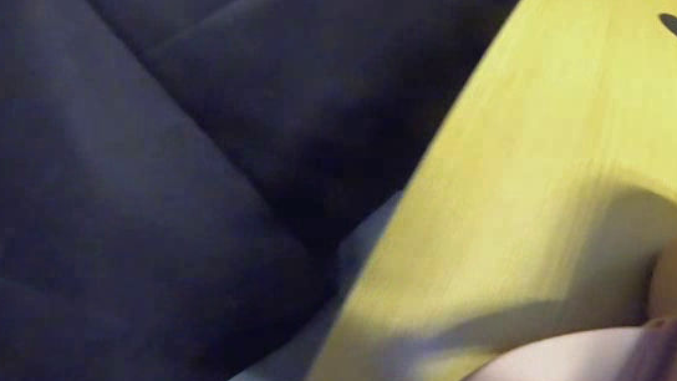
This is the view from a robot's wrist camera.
Prompt: which one closer to camera, the point at (252,21) or the point at (476,323)?
Response: The point at (476,323)

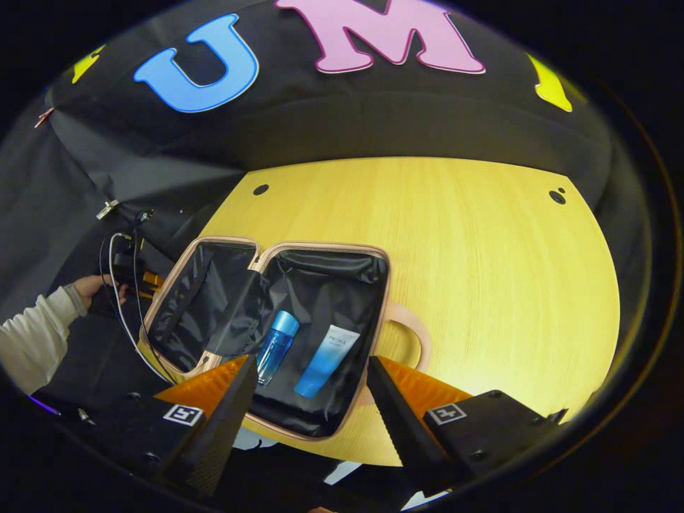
Prompt: which one closer to camera, the point at (244,236) or the point at (328,410)?
Response: The point at (328,410)

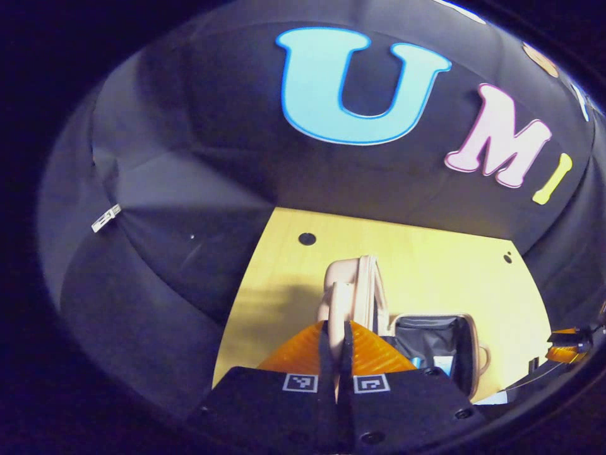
Prompt: which one closer to camera, the point at (301,266) or the point at (288,236)?
Response: The point at (301,266)

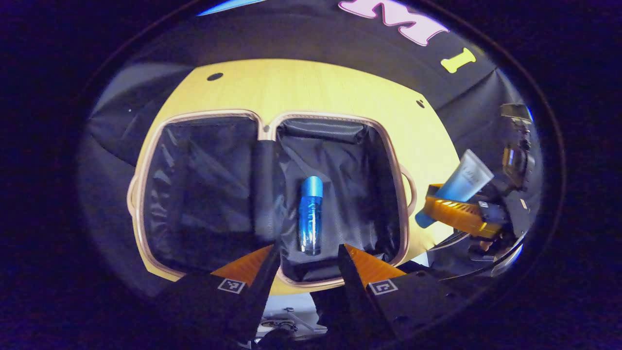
Prompt: which one closer to camera, the point at (327,167) or the point at (259,235)?
Response: The point at (259,235)

